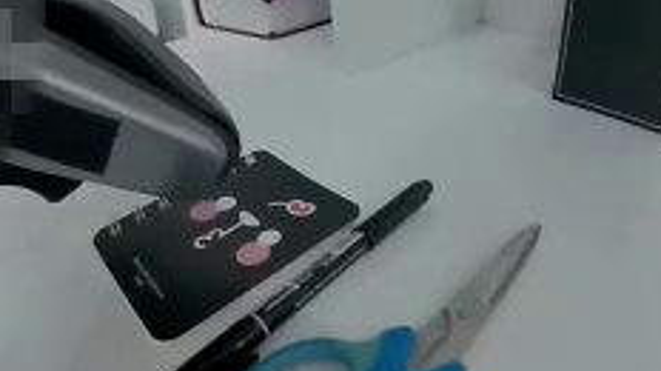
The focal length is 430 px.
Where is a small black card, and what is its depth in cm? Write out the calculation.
Location: (223, 241)
Edges: (123, 295), (303, 176)
Apparent size = sqrt((303 - 123)**2 + (295 - 176)**2) = 216 px
Physical size ~ 9.8 cm
Distance from the camera = focal length * physical size / apparent size = 430 * 9.8 / 216 = 19.5 cm
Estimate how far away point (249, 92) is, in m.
0.334
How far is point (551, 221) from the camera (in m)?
0.182
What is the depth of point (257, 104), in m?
0.315
